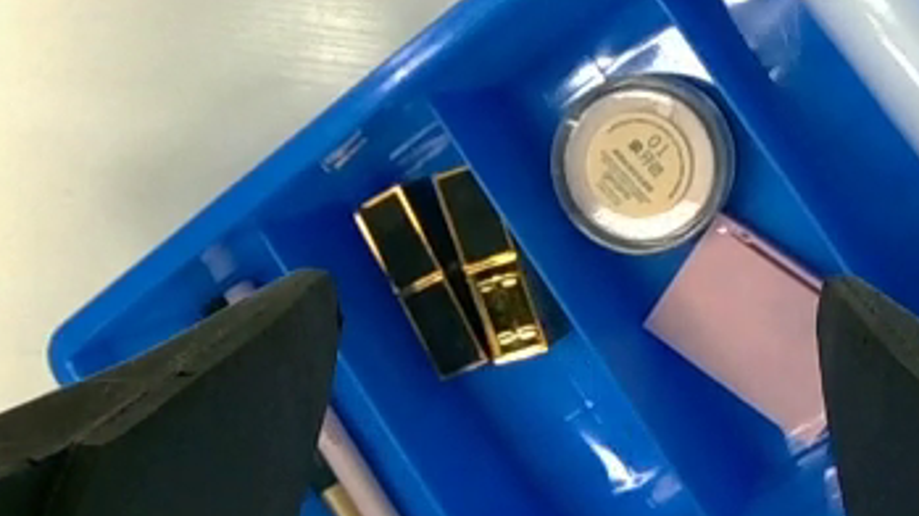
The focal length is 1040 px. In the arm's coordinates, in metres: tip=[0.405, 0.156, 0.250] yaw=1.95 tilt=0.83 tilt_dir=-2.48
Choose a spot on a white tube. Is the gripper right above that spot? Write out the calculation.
White tube: at (909, 25)
Where the gripper would land: (765, 180)
Gap right in the picture ≈ 0.041 m
Gap up in the picture ≈ 0.047 m
Picture right, in the arm's axes = (cos(yaw), sin(yaw)) = (cos(1.95), sin(1.95)) = (-0.370, 0.929)
Picture up, in the arm's axes = (-sin(yaw), cos(yaw)) = (-0.929, -0.370)
Move = gap right · picture right + gap up · picture up = 0.041 · (-0.370, 0.929) + 0.047 · (-0.929, -0.370) = (-0.059, 0.021) m
Goal = tip + move = (0.405, 0.156) + (-0.059, 0.021) = (0.346, 0.177) m
Length of the move = √((-0.059)² + 0.021²) = 0.063 m
Lined up (within 0.02 m)? 0.063 ≥ 0.02, so no
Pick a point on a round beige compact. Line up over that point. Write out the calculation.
Round beige compact: at (646, 156)
Where the gripper would land: (765, 180)
Gap right in the picture ≈ -0.044 m
Gap up in the picture ≈ 0.005 m
Picture right, in the arm's axes = (cos(yaw), sin(yaw)) = (cos(1.95), sin(1.95)) = (-0.370, 0.929)
Picture up, in the arm's axes = (-sin(yaw), cos(yaw)) = (-0.929, -0.370)
Move = gap right · picture right + gap up · picture up = -0.044 · (-0.370, 0.929) + 0.005 · (-0.929, -0.370) = (0.012, -0.043) m
Goal = tip + move = (0.405, 0.156) + (0.012, -0.043) = (0.417, 0.113) m
Length of the move = √(0.012² + (-0.043)²) = 0.045 m
Lined up to begin with (within 0.02 m)? 0.045 ≥ 0.02, so no
